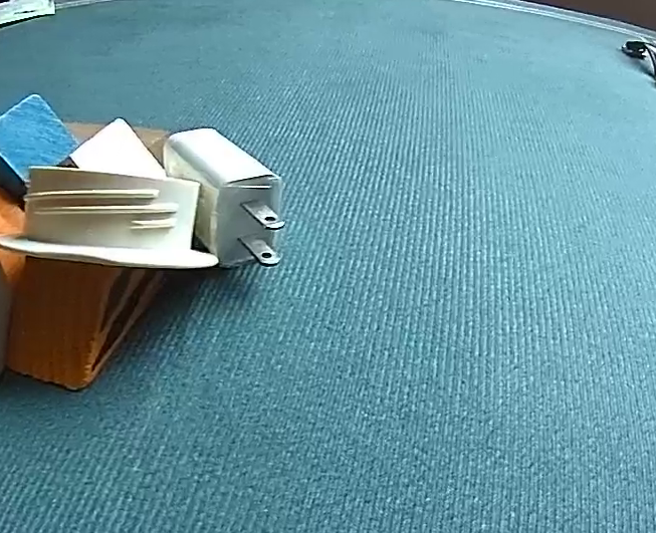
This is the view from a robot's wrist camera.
The camera is separated from pixel [477, 63] by 0.36 m.
The distance between the lens and pixel [49, 503] is 0.13 m.
Seen from the camera, pixel [45, 302] lies at a depth of 0.16 m.
